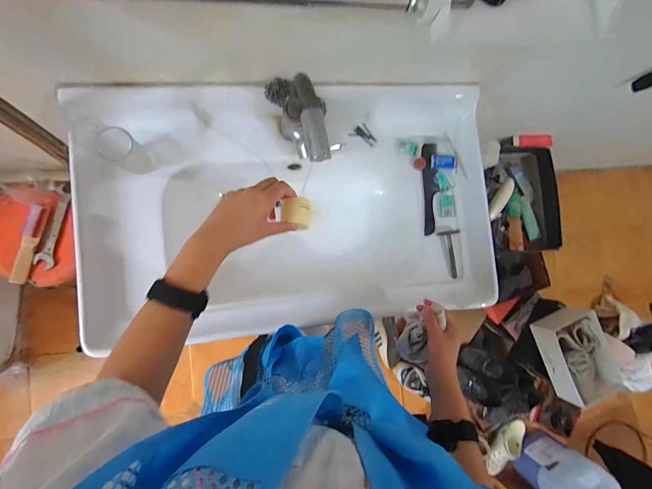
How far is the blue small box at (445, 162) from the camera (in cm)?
67.2
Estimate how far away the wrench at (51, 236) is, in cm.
82.2
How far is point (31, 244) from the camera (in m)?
0.784
